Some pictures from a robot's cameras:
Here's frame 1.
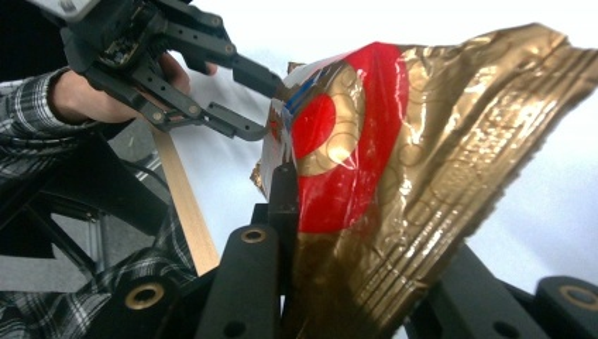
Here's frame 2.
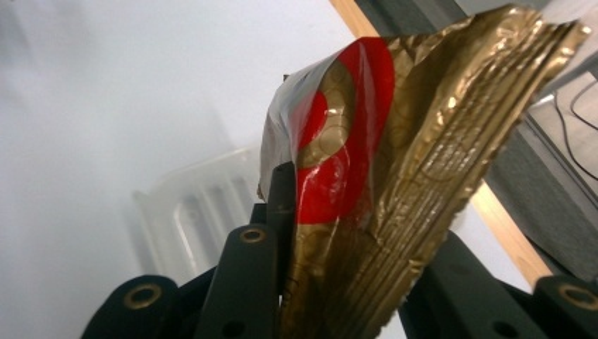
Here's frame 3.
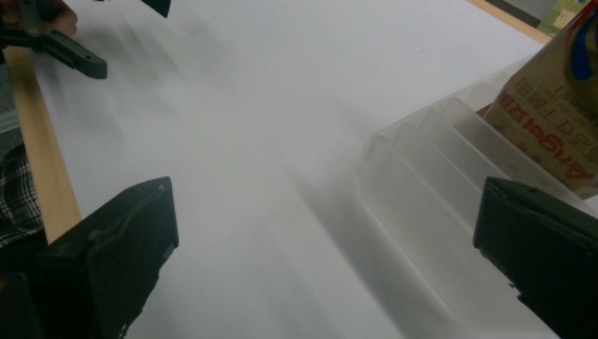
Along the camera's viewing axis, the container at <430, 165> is 209 mm out.
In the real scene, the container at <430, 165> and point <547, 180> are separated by 65 mm, point to point.
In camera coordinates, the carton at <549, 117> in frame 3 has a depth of 165 mm.
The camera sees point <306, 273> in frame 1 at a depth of 72 mm.
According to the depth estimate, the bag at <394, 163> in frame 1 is 61 mm from the camera.
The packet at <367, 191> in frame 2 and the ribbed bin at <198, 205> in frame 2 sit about 261 mm from each other.
